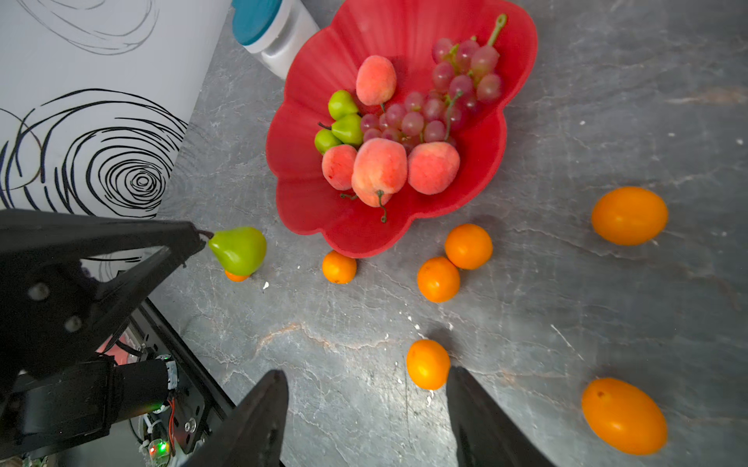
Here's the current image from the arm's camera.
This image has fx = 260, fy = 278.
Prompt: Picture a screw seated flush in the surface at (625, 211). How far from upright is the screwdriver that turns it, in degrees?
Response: 11 deg

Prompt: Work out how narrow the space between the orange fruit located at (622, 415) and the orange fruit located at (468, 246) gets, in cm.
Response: 8 cm

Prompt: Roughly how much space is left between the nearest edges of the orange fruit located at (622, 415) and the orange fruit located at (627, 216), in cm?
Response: 7 cm

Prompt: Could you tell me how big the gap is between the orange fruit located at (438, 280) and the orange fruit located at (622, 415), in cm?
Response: 8 cm

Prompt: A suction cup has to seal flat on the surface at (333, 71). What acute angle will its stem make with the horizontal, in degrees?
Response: 43 deg

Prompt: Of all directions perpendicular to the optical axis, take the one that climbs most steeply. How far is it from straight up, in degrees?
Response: 59 deg

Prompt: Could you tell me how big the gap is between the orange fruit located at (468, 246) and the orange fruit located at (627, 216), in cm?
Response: 6 cm

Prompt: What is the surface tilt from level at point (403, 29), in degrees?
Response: 46 deg

